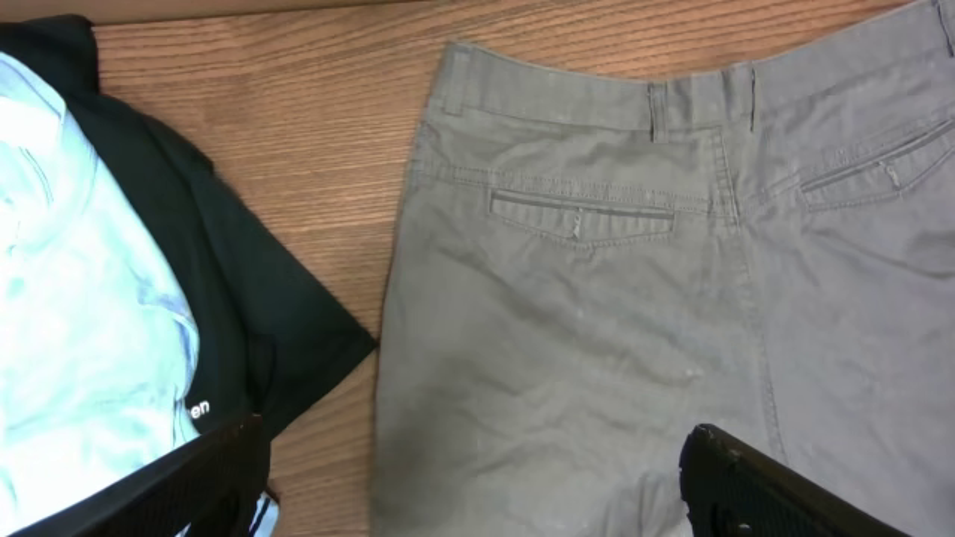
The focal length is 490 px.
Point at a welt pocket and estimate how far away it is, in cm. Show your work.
Location: (870, 181)
Edge pixels: (876, 152), (895, 196)
Span in pixels = √((895 - 876)² + (196 - 152)²) = 48 px
True span ≈ 3.7 cm
Depth = focal length · true span / span in pixels = 490 · 3.7 / 48 = 37.8 cm
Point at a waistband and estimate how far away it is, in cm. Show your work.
Location: (488, 82)
Edge pixels: (435, 102), (903, 60)
Span in pixels = √((903 - 435)² + (102 - 60)²) = 470 px
True span ≈ 36.8 cm
Depth = focal length · true span / span in pixels = 490 · 36.8 / 470 = 38.4 cm
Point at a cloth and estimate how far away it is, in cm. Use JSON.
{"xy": [675, 266], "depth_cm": 35.9}
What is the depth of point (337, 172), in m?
0.353
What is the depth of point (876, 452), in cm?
35.6
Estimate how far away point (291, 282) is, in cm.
34.1
